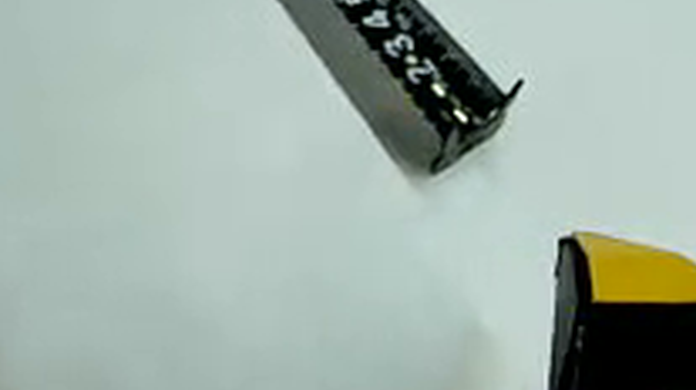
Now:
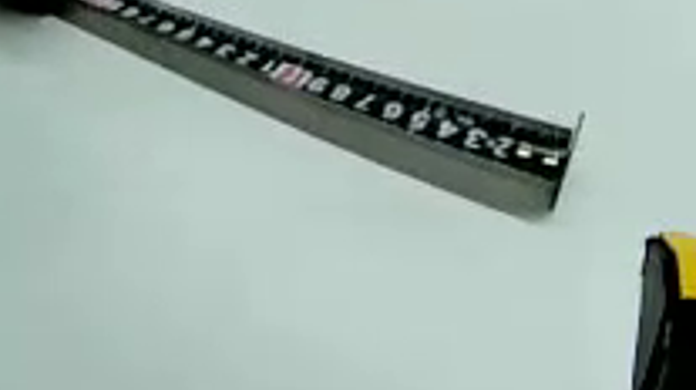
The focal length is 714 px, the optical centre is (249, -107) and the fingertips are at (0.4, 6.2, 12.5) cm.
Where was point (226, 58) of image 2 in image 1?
out of view
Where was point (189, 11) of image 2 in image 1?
out of view
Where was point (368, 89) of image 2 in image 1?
out of view
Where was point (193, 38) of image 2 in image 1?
out of view
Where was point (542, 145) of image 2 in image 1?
[460, 95]
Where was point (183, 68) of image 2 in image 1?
out of view
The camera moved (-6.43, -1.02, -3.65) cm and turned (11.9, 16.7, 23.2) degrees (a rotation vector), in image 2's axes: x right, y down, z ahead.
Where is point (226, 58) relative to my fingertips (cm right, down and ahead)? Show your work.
Same point in image 1: out of view, so can't triangulate
Depth ≈ 26.2 cm
Right of the camera ≈ -0.9 cm
Down from the camera ≈ 6.2 cm
Offset = (right, down, depth) − fingertips = (-0.9, 6.2, 26.2) − (0.4, 6.2, 12.5) = (-1.3, 0.0, 13.7) cm
Would the fingertips close on that exact spot? no
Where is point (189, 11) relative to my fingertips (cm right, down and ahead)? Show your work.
Same point in image 1: out of view, so can't triangulate
Depth ≈ 28.9 cm
Right of the camera = (x − centre x) × depth ÷ focal length = (189 − 249) × 28.9 ÷ 714 = -2.4 cm
Down from the camera = (y − centre y) × depth ÷ focal length = (11 − (-107)) × 28.9 ÷ 714 = 4.8 cm
Offset = (right, down, depth) − fingertips = (-2.4, 4.8, 28.9) − (0.4, 6.2, 12.5) = (-2.8, -1.4, 16.4) cm
Would the fingertips close on that exact spot? no
